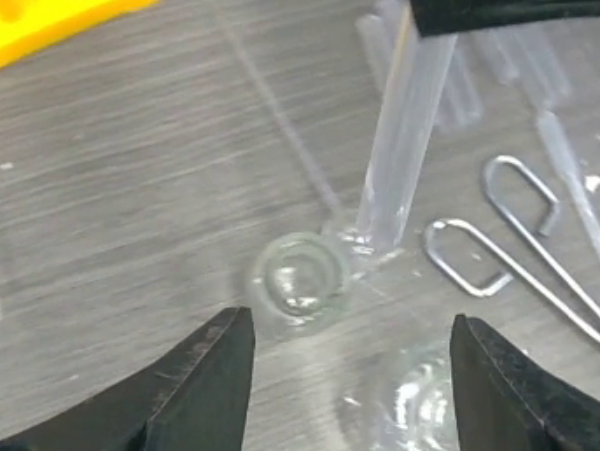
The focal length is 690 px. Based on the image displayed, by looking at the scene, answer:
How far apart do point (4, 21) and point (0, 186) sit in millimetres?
79

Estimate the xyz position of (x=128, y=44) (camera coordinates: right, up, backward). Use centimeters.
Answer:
(-8.7, 9.3, -36.4)

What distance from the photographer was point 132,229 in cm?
34.6

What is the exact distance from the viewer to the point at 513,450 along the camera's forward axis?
0.09 m

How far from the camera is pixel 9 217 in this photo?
341 millimetres

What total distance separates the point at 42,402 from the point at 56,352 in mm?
24

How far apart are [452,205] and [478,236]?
22 millimetres

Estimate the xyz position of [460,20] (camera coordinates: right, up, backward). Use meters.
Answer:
(0.031, 0.040, -0.132)

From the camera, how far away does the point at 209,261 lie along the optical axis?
34.6cm

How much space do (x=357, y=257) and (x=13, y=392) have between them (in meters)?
0.18

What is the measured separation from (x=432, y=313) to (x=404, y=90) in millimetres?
217

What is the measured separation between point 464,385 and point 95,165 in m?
0.27

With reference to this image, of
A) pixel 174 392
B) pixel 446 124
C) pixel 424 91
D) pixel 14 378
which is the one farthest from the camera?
pixel 446 124

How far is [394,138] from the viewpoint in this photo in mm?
167

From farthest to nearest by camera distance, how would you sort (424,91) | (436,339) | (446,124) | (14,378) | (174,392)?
(446,124), (436,339), (14,378), (424,91), (174,392)

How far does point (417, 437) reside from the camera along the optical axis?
339mm

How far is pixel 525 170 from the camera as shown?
14.59 inches

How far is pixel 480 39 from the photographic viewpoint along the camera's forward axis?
15.08 inches

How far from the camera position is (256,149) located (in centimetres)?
36.0

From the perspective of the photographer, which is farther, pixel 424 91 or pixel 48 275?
pixel 48 275

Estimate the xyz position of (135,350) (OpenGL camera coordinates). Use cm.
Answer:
(-7.8, -6.0, -33.5)

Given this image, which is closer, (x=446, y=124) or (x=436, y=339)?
(x=436, y=339)

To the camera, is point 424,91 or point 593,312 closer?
point 424,91
